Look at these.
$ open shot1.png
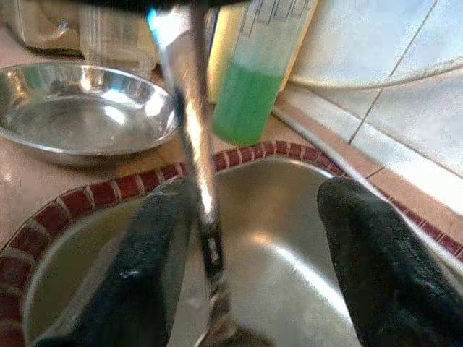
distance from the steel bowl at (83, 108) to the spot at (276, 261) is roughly twelve inches
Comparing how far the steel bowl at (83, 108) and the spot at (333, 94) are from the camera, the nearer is the steel bowl at (83, 108).
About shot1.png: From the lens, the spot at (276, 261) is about fifteen inches away.
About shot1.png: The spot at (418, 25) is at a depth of thirteen inches.
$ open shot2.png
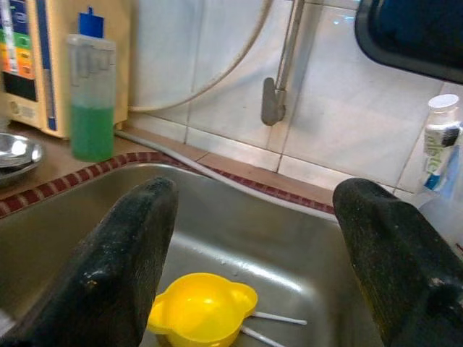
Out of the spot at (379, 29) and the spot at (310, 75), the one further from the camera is the spot at (310, 75).
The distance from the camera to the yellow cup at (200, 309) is sixteen inches.
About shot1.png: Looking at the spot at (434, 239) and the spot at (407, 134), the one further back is the spot at (407, 134).
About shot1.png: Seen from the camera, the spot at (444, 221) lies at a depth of twelve inches.
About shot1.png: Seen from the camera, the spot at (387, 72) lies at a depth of fourteen inches.
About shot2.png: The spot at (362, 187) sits four inches from the camera.
